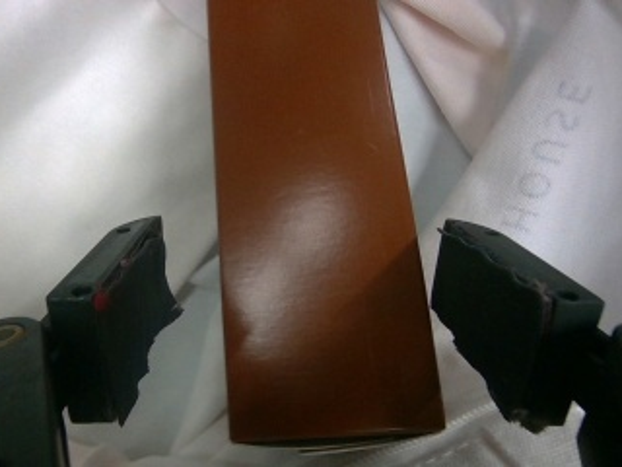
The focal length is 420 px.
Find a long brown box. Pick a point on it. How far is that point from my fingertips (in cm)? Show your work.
Where the fingertips would meet: at (300, 257), depth ≈ 11.2 cm
Long brown box: at (329, 345), depth ≈ 9.8 cm
Ahead = object depth - fingertip depth = 9.8 - 11.2 = -1.4 cm
Right of the fingertips ≈ 0.5 cm
Down from the fingertips ≈ 2.0 cm
Straight-line distance = √(ahead² + right² + down²) = √((-1.4)² + 0.5² + 2.0²) = 2.5 cm
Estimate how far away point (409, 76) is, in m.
0.18
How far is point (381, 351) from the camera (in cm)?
9.7
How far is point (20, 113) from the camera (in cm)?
16.1
